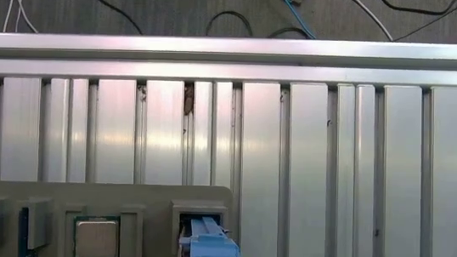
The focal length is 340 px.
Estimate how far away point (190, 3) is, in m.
1.129
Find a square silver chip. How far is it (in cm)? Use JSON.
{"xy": [97, 235], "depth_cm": 25.8}
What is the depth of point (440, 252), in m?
0.277
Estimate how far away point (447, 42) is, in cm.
113.8
